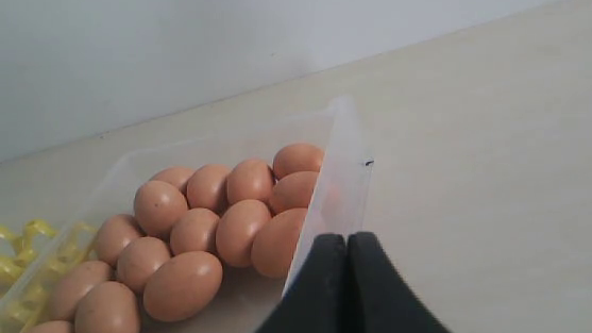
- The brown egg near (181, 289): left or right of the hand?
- Left.
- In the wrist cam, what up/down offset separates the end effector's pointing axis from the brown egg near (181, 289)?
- 16.1 cm down.
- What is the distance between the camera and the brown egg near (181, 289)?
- Approx. 36.6 cm.
